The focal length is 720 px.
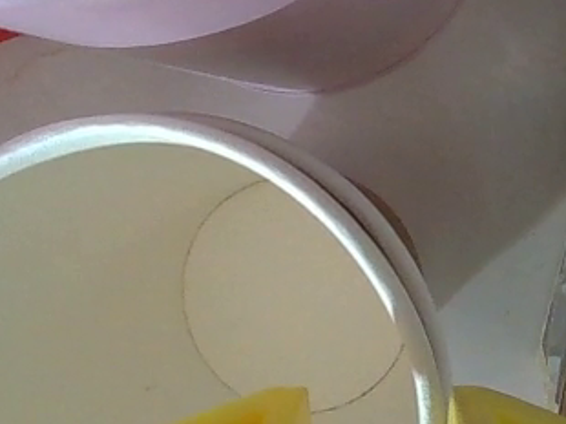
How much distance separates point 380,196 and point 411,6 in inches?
2.62

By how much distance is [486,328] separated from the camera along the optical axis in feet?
0.632

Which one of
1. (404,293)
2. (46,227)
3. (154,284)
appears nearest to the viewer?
(404,293)

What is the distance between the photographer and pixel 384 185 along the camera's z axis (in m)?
0.196

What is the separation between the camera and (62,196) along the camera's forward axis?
124 mm

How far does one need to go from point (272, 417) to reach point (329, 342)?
4.37 inches

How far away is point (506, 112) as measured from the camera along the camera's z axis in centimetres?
18.5

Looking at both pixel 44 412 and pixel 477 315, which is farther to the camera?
pixel 477 315

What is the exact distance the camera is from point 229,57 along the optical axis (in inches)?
4.86

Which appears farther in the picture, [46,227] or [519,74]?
[519,74]

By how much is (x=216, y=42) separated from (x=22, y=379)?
0.235ft

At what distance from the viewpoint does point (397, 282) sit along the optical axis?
9.1 cm

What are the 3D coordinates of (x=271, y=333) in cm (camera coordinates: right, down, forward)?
(-0.3, 3.2, 19.4)

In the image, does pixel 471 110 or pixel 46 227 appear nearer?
pixel 46 227

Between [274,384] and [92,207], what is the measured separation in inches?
3.24

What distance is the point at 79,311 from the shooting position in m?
0.149

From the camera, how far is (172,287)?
18.6cm

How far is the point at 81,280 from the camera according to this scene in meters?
0.147

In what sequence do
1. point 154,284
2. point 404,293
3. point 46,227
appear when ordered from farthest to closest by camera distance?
point 154,284, point 46,227, point 404,293

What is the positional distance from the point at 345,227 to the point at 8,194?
2.08 inches

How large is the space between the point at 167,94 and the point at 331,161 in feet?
0.171

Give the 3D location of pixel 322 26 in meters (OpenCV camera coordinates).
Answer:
(0.006, -0.030, 0.114)

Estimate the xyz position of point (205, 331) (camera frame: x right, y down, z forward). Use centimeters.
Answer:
(-2.0, 3.1, 19.6)
